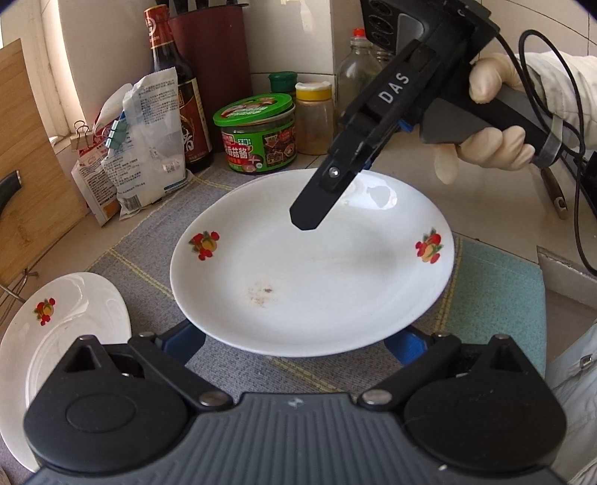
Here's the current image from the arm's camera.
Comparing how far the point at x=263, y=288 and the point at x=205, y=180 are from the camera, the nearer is the point at x=263, y=288.
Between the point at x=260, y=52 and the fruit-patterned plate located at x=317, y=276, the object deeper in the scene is the point at x=260, y=52.
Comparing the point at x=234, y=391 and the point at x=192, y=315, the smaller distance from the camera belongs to the point at x=192, y=315.
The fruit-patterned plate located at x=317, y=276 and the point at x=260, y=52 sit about 38 centimetres from each other.
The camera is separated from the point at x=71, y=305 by 19 centimetres.
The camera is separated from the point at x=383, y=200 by 20 centimetres.
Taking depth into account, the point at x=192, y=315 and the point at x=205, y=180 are 25 centimetres apart.
